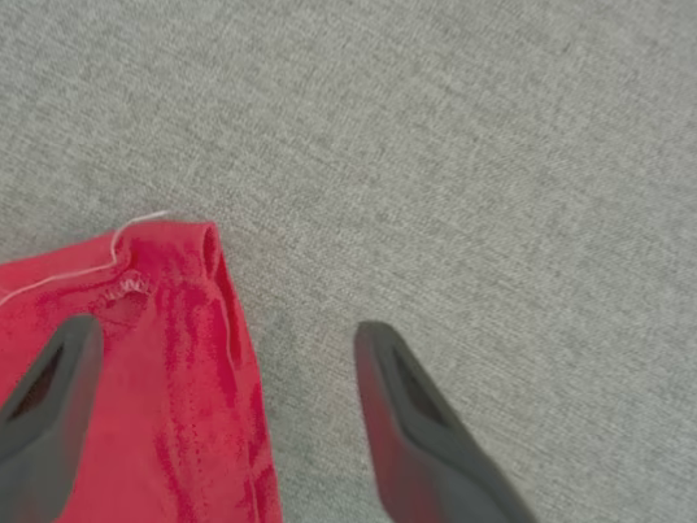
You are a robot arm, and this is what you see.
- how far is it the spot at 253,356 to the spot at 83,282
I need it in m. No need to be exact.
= 0.05
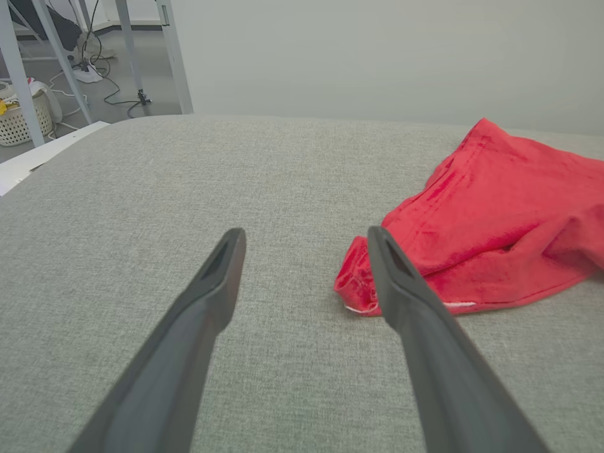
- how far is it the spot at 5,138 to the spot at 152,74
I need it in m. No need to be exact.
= 0.81
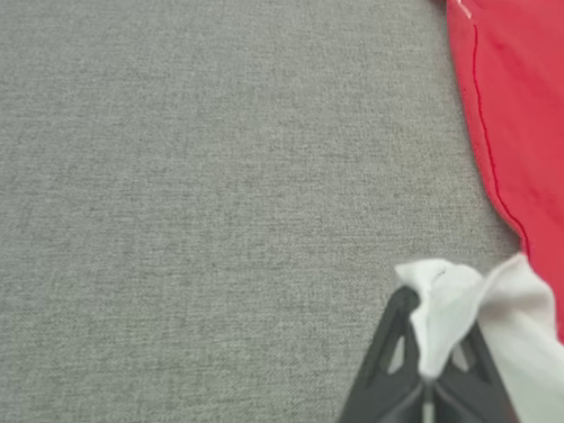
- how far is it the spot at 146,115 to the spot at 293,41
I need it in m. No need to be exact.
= 0.08
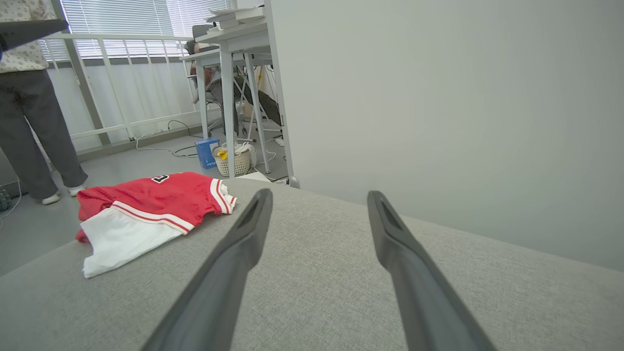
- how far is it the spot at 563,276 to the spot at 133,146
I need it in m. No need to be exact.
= 2.85
